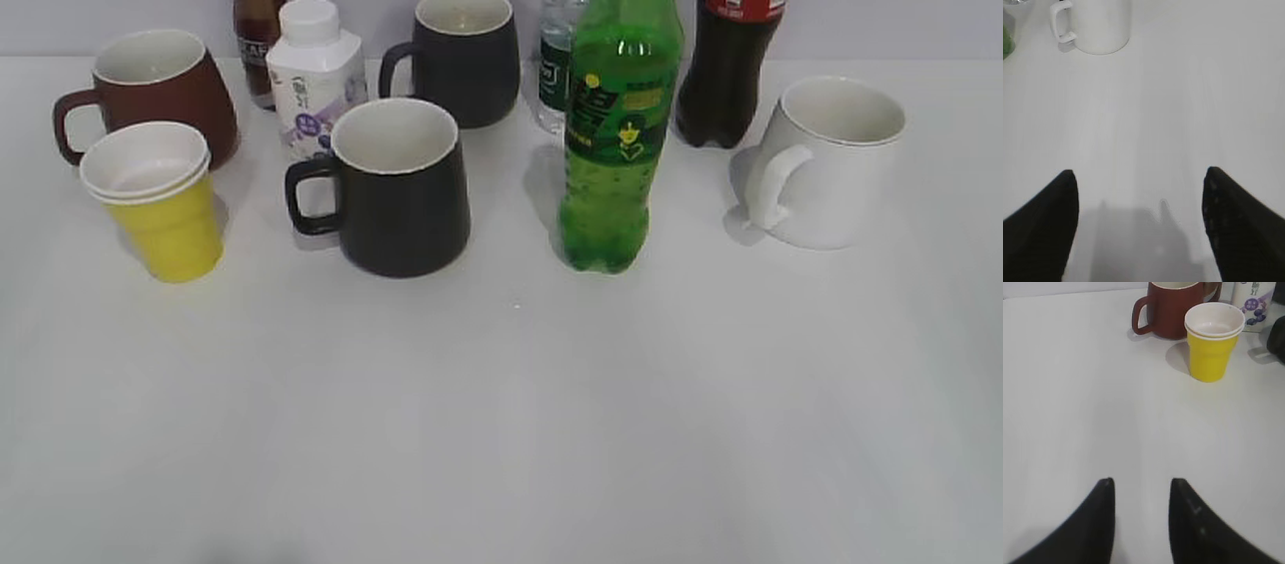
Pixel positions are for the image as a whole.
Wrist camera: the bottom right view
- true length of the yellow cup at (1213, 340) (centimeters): 10.1
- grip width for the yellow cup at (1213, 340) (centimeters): 5.9
